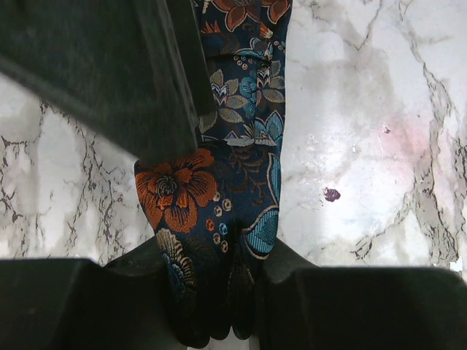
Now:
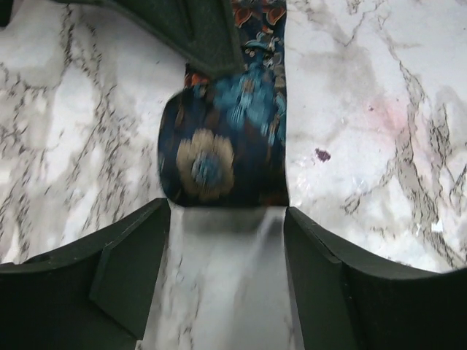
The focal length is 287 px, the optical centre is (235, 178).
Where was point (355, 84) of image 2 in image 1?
[369, 100]
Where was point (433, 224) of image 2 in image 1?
[452, 263]
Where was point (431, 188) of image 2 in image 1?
[452, 222]
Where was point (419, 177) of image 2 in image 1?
[440, 210]
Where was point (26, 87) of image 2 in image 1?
[6, 143]
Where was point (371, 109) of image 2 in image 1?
[387, 130]
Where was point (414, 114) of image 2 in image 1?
[438, 132]
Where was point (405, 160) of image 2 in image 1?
[424, 190]
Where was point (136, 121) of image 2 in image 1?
[127, 173]
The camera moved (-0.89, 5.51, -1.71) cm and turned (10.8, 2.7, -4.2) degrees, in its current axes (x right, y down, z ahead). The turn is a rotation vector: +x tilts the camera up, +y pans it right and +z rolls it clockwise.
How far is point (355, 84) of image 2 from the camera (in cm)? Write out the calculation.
In image 1: (369, 100)
Lens distortion: small
Without the rotation = (369, 100) rotated by (-10.8, -2.7, 4.2) degrees = (352, 166)
Shift in y = 166 − 84 = 82 px
Pixels from centre = 166 − 178 = -12 px
Depth = (focal length × move down − pixels from centre × move ahead) ÷ shift = (287 × 5.51 − (-12) × (-1.71)) ÷ 82 = (1581.37 − 20.52) ÷ 82 = 1560.85 ÷ 82 = 19.0 cm
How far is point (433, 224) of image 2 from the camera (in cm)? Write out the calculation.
In image 1: (452, 263)
Lens distortion: small
Without the rotation = (452, 263) rotated by (-10.8, -2.7, 4.2) degrees = (439, 338)
Shift in y = 338 − 224 = 114 px
Pixels from centre = 338 − 178 = 160 px
Depth = (focal length × move down − pixels from centre × move ahead) ÷ shift = (287 × 5.51 − 160 × (-1.71)) ÷ 114 = (1581.37 − (-273.6)) ÷ 114 = 1854.97 ÷ 114 = 16.3 cm
